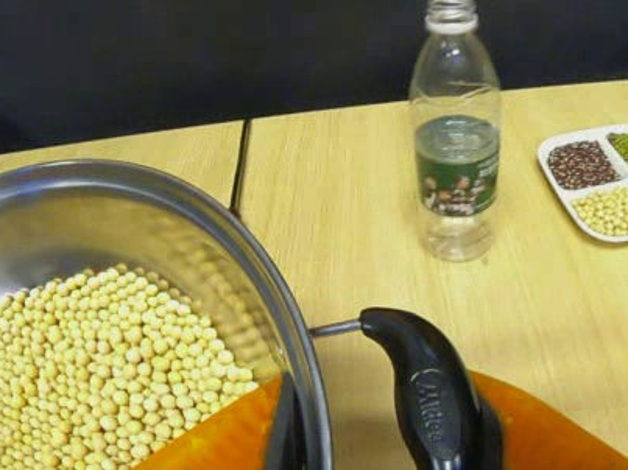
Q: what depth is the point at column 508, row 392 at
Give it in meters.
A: 0.123m.
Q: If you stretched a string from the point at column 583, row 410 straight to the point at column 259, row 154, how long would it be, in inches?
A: 16.5in.
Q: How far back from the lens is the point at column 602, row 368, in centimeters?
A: 28.5cm.
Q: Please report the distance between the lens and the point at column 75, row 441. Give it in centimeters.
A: 18.8cm.
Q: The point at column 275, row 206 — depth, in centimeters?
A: 46.8cm.
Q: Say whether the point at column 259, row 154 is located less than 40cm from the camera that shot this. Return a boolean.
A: False
